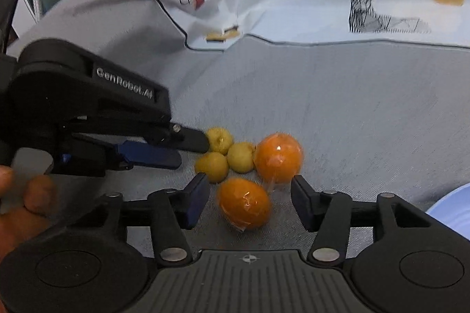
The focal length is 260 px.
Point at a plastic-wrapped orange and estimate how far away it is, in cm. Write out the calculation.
Pixel: (278, 156)
Opposite edges: (273, 182), (283, 133)
Apparent size = sqrt((283 - 273)^2 + (182 - 133)^2) = 50 px
Actual size ≈ 3.8 cm
Depth = focal length * actual size / apparent size = 260 * 3.8 / 50 = 19.8 cm
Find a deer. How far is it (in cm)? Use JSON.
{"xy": [365, 19], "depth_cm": 34.1}
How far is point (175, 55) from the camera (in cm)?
36.7
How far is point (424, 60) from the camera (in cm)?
25.1
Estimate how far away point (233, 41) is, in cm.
37.3
